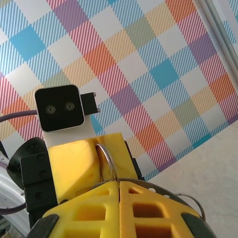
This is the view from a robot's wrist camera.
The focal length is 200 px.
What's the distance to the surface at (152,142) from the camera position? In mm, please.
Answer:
773 millimeters.
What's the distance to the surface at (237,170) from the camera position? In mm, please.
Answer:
536 millimeters.
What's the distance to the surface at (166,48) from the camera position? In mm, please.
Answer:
716 millimeters.
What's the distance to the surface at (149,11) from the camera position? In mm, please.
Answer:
687 millimeters.
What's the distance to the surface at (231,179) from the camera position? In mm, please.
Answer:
525 millimeters.
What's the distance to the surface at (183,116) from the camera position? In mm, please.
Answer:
773 millimeters.
